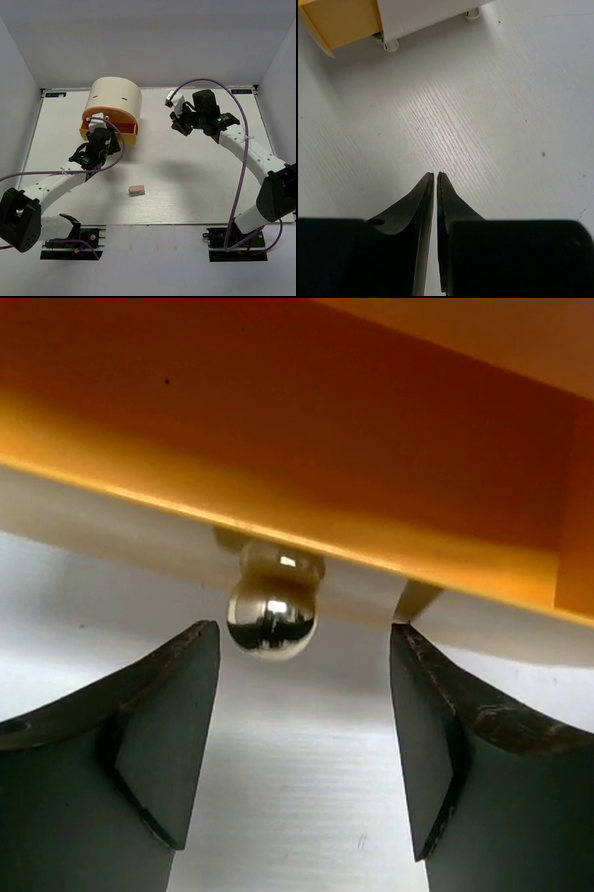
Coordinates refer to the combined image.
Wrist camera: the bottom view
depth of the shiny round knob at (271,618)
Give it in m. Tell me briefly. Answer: Somewhere near 0.127 m.
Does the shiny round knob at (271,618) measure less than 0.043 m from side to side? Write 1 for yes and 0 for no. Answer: 1
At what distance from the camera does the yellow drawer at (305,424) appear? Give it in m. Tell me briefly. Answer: Somewhere near 0.187 m.
